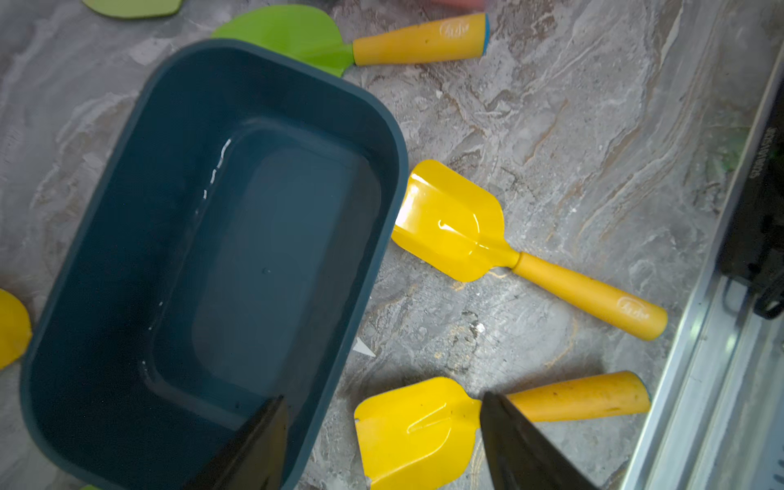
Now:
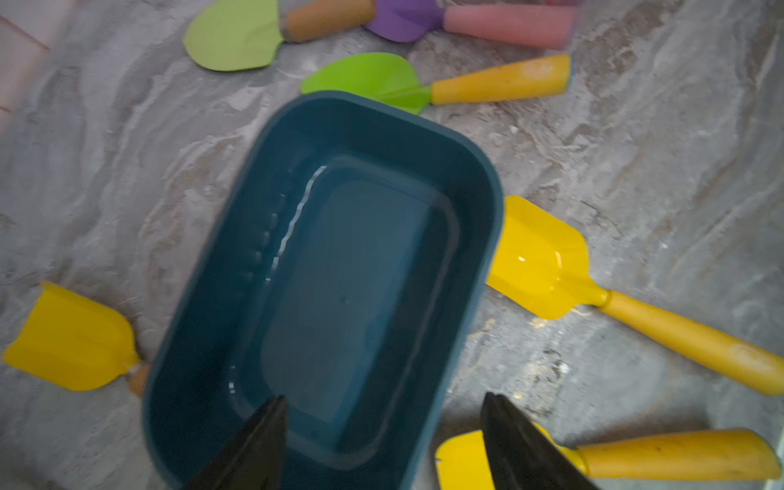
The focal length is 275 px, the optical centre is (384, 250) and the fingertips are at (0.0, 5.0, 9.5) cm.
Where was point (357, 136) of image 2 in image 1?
[269, 95]
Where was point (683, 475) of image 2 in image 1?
[573, 415]
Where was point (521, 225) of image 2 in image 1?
[441, 190]
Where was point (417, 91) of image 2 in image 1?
[339, 49]
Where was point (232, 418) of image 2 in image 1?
[144, 396]
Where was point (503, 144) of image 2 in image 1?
[428, 109]
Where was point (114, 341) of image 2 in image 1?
[7, 325]
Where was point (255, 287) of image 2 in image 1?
[166, 261]
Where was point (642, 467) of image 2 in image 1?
[540, 411]
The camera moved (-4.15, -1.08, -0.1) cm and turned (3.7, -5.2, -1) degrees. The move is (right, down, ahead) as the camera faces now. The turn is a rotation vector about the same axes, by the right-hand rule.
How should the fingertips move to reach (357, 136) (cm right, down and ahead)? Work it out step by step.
Same point in image 1: (269, 95)
Lens distortion: small
With the camera's turn undone = (269, 95) rotated by (-3.7, 5.2, 1) degrees = (303, 120)
Shift in x = 303 - 357 = -54 px
Pixels from centre = 303 - 384 = -81 px
Depth = (focal length * move right - pixels from centre * move ahead) / shift = (275 * (-4.15) - (-81) * (-0.1)) / (-54) = (-1141.25 - 8.1) / (-54) = -1149.35 / (-54) = 21.3 cm
Right of the camera ~ -2.1 cm
Down from the camera ~ -8.3 cm
From the fingertips = (right, down, depth) - fingertips = (-2.1, -8.3, 21.3) - (0.0, 5.0, 9.5) = (-2.1, -13.3, 11.8) cm
Would closing now pinch that exact spot? no
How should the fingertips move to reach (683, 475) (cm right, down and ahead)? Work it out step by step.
Same point in image 1: (573, 415)
Lens distortion: small
With the camera's turn undone = (573, 415) rotated by (-3.7, 5.2, 1) degrees = (619, 458)
Shift in x = 619 - 683 = -64 px
Pixels from centre = 619 - 384 = 235 px
Depth = (focal length * move right - pixels from centre * move ahead) / shift = (275 * (-4.15) - 235 * (-0.1)) / (-64) = (-1141.25 - (-23.5)) / (-64) = -1117.75 / (-64) = 17.5 cm
Right of the camera ~ 19.2 cm
Down from the camera ~ 13.4 cm
From the fingertips = (right, down, depth) - fingertips = (19.2, 13.4, 17.5) - (0.0, 5.0, 9.5) = (19.2, 8.4, 8.0) cm
Would closing now pinch that exact spot? no
